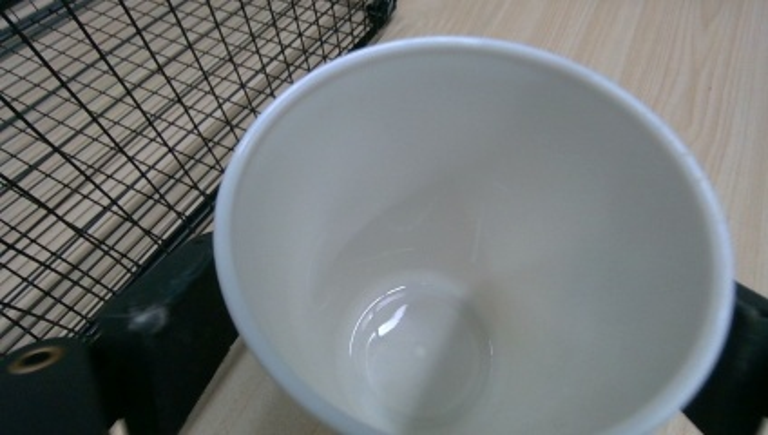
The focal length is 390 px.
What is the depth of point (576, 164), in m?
0.079
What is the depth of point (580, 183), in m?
0.080
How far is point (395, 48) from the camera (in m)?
0.077
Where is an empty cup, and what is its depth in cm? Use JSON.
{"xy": [471, 225], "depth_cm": 10.6}
